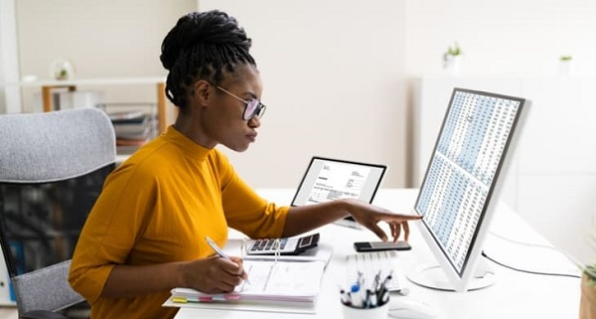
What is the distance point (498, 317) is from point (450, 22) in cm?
252

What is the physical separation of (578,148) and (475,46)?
30.8 inches

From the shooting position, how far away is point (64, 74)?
3203 millimetres

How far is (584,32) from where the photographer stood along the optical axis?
338cm

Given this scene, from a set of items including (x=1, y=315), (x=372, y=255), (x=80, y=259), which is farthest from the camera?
(x=1, y=315)

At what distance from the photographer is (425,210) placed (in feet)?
4.94

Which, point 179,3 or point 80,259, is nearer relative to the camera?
point 80,259

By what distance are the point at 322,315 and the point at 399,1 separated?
7.65ft

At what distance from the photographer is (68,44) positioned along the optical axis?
3453 millimetres

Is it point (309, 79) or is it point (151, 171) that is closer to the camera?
point (151, 171)

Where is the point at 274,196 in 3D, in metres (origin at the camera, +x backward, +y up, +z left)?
(-2.19, -0.13, 0.08)

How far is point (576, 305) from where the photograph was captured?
122 cm

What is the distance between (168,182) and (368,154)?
2120 millimetres

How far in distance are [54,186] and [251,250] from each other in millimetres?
562

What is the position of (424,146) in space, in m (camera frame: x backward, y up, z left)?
(-3.18, 0.07, -0.65)

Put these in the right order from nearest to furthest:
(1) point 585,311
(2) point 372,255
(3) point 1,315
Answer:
1. (1) point 585,311
2. (2) point 372,255
3. (3) point 1,315

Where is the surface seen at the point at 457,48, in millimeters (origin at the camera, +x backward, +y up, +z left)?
(-3283, 592, -849)

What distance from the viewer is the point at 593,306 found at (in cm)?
97

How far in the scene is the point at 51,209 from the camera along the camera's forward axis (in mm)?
1626

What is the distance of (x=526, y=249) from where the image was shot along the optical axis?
159 centimetres

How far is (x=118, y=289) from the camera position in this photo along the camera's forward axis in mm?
1212

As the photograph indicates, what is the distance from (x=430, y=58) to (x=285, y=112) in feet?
2.87

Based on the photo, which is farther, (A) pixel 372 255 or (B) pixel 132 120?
(B) pixel 132 120
